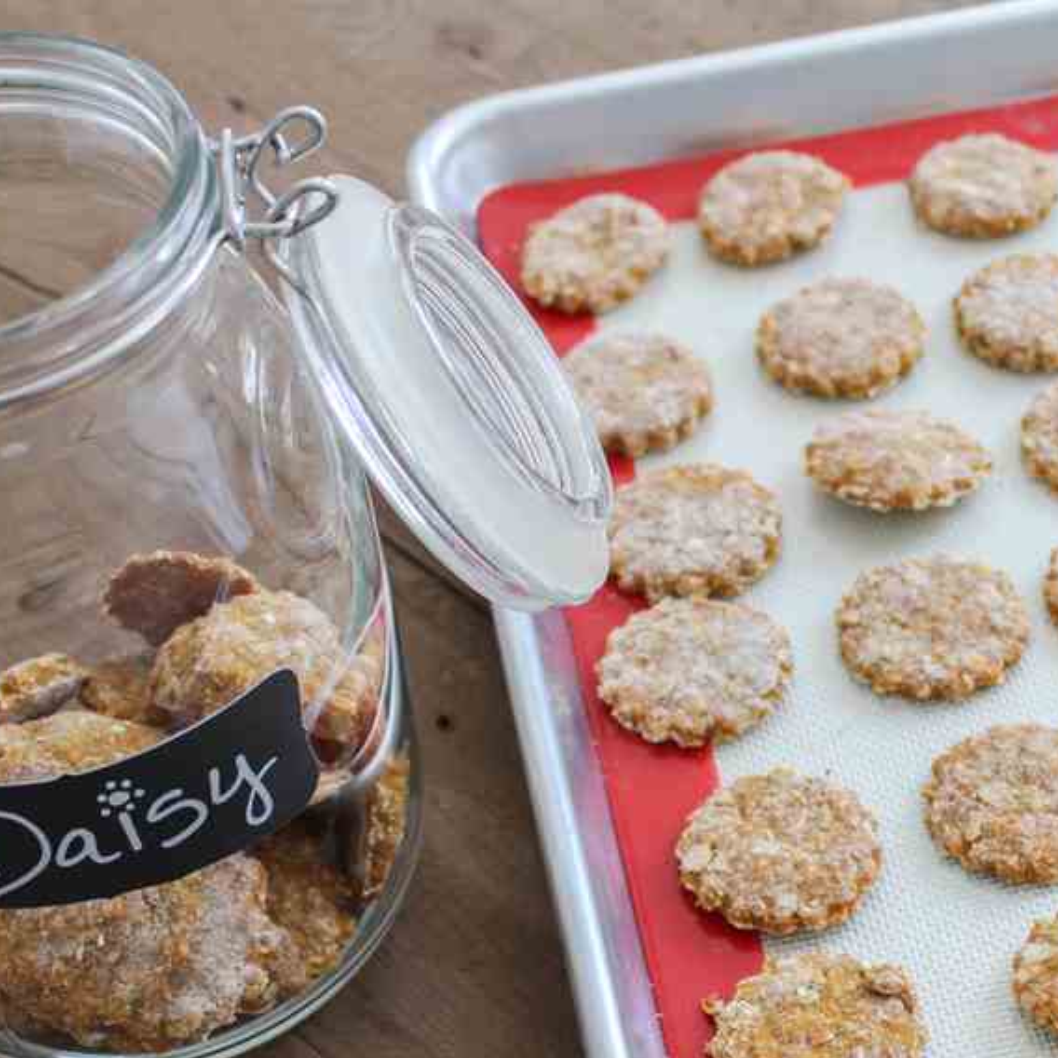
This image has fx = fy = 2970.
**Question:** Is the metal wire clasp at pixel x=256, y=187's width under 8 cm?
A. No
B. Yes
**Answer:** B.

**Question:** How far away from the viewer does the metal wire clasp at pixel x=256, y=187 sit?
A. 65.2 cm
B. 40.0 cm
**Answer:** A.

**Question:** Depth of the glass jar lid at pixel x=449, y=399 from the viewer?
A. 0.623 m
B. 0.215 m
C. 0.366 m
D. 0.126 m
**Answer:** A.

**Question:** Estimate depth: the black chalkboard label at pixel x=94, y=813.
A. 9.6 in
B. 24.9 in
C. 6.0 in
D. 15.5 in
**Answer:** B.

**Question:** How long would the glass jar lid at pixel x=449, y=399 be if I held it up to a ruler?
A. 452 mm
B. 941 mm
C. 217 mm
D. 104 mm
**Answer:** D.

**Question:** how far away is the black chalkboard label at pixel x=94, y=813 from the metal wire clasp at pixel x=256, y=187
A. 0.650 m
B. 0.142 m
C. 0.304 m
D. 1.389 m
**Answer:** B.

